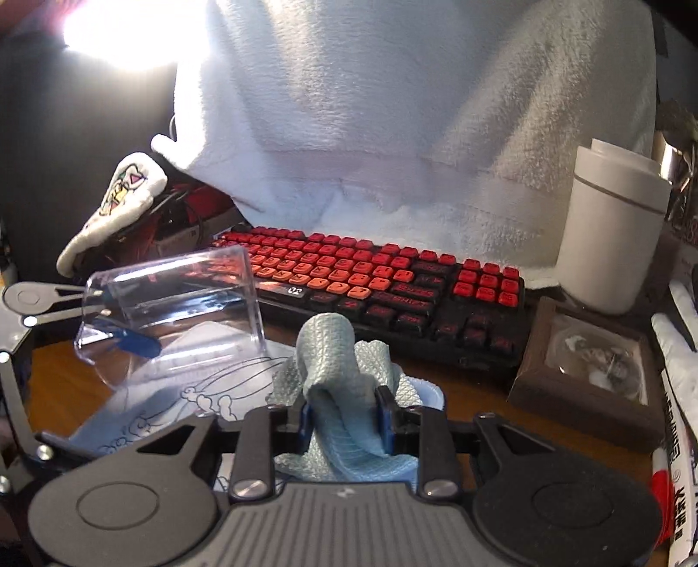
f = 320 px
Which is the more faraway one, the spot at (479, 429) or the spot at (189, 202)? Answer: The spot at (189, 202).
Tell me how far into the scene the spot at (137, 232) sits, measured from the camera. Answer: Roughly 29.5 centimetres.
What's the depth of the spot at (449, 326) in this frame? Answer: Depth: 20.6 centimetres.
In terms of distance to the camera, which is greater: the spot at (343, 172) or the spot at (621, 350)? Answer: My answer is the spot at (343, 172).
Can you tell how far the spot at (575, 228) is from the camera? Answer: Approximately 21.3 centimetres.
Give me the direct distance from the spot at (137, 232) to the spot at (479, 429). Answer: Close to 36.3 centimetres.
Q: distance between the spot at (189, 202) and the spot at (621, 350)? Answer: Around 46.4 centimetres.
